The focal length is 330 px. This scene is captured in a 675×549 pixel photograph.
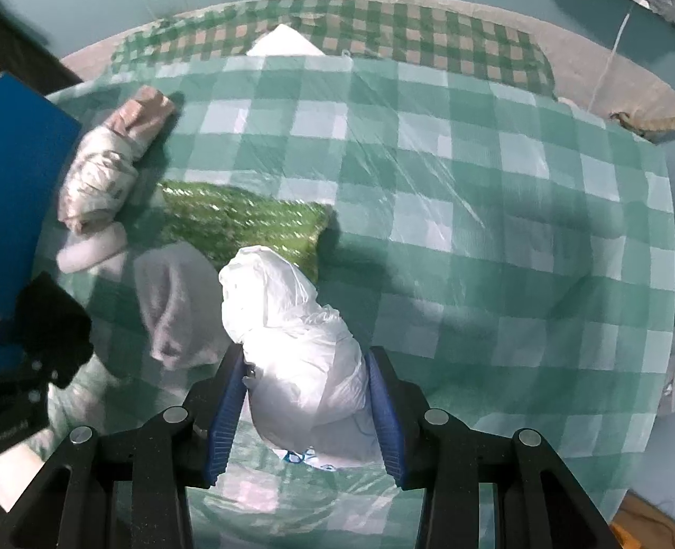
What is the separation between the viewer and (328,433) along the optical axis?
9.4 centimetres

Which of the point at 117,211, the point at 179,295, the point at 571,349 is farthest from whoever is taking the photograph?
the point at 117,211

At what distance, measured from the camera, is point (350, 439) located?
0.10 meters

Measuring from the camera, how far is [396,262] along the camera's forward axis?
178mm

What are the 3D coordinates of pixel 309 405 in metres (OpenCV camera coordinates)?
(-0.008, 0.040, 0.093)

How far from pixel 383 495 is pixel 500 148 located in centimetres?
22.3

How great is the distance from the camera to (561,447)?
5.91 inches

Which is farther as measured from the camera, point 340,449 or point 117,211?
point 117,211

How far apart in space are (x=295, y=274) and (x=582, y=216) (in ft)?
0.62

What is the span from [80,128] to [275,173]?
0.723ft

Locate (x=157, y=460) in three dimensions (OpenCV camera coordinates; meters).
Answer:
(-0.037, 0.040, 0.053)

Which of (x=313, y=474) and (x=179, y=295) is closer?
(x=179, y=295)

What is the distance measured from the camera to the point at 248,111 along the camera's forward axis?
200mm

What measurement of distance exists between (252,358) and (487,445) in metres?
0.07

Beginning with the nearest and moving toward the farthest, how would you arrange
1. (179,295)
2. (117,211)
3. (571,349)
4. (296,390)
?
(296,390) → (179,295) → (571,349) → (117,211)

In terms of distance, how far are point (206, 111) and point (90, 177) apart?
0.10 m

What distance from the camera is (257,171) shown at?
19.3 cm

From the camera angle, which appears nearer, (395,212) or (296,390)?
(296,390)

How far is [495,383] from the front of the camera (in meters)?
0.16

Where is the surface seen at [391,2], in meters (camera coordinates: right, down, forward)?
(0.143, -0.617, 0.545)

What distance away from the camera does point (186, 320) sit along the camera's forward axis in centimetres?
13.8

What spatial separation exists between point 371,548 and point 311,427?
14.2 cm

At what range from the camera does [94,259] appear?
0.19m
